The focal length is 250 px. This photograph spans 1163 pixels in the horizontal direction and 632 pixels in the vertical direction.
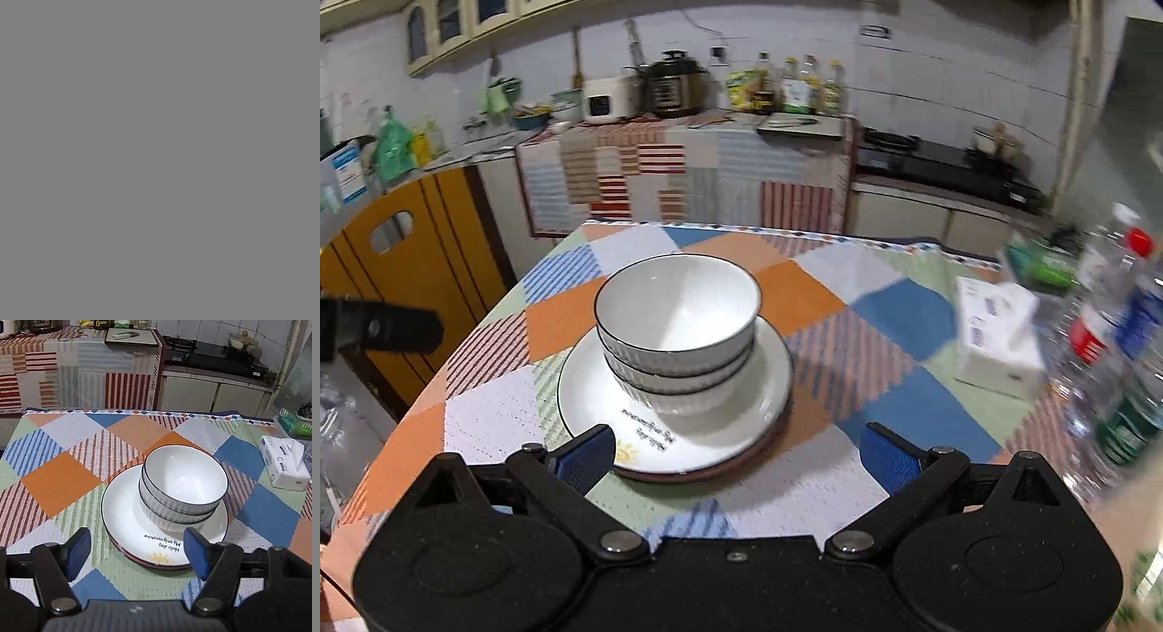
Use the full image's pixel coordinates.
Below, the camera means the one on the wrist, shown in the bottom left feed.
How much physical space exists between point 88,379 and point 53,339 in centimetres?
31.2

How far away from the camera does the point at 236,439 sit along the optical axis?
644mm

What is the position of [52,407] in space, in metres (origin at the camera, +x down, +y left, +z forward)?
(-0.412, 0.611, 1.353)

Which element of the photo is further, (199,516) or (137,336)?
(137,336)

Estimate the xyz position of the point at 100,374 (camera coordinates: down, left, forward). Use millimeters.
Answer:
(-559, 297, 1262)

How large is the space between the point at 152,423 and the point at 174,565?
41.5 cm

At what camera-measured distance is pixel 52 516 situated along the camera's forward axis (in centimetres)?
40.3

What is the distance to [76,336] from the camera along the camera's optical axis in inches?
46.40

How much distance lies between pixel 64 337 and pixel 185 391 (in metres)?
0.763

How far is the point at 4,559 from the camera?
0.076m

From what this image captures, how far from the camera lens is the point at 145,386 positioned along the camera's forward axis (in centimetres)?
135.0

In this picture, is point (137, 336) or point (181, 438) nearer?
point (181, 438)

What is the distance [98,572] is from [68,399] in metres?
1.229

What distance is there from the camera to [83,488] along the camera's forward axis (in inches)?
18.01

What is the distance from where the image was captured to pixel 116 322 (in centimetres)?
133.5

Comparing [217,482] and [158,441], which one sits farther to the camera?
[158,441]

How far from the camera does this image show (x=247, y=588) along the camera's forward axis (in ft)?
1.167
